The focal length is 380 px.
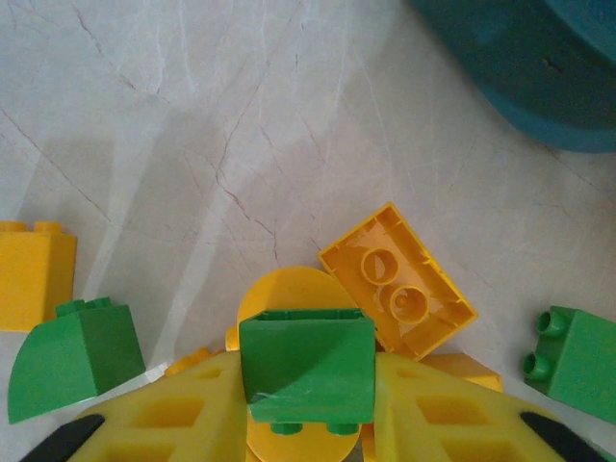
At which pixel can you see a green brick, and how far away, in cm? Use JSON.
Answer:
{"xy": [308, 361], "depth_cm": 8.6}

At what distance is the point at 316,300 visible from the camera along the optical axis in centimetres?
11.9

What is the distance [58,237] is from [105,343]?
0.049 m

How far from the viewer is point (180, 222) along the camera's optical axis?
0.517 feet

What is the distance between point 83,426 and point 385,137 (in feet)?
0.447

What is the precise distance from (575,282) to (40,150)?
0.748 feet

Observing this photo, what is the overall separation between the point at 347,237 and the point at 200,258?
64 millimetres

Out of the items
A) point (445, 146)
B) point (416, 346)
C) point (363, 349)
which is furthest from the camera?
point (445, 146)

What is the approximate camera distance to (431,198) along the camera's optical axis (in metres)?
0.150

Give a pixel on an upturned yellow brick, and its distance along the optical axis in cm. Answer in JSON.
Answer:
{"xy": [397, 289], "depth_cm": 12.6}

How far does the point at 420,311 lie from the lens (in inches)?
4.94

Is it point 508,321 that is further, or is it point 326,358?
point 508,321

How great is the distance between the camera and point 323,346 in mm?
86

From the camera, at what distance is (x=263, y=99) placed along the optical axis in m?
0.160

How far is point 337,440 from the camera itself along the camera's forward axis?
11.3 centimetres

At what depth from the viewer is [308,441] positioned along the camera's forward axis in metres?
0.114

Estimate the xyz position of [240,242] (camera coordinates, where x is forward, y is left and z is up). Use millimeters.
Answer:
(155, 26, -4)

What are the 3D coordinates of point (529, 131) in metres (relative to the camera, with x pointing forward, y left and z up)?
(0.136, -0.082, 0.037)
